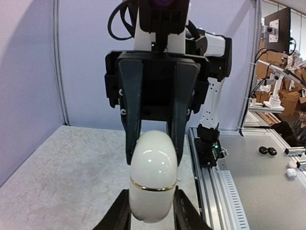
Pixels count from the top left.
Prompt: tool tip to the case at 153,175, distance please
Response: 33 millimeters

